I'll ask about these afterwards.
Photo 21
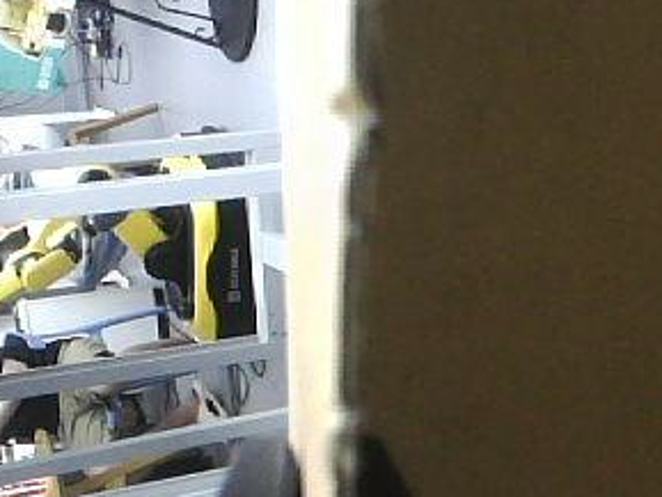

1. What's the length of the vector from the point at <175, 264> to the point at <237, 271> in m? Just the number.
0.32
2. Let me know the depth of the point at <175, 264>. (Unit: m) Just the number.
3.92
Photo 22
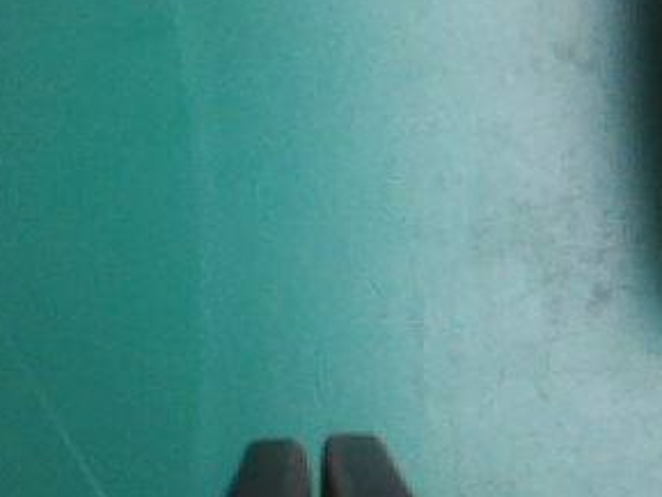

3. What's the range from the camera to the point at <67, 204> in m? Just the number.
0.36
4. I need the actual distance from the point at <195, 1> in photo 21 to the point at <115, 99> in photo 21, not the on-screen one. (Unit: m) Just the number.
1.39
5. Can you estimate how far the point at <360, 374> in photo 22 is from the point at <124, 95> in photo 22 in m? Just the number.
0.12
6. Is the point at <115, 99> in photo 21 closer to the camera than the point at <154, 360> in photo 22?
no
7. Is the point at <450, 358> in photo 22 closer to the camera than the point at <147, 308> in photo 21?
yes
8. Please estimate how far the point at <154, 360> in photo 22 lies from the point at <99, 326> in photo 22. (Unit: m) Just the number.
0.02
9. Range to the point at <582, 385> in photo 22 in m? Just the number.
0.35
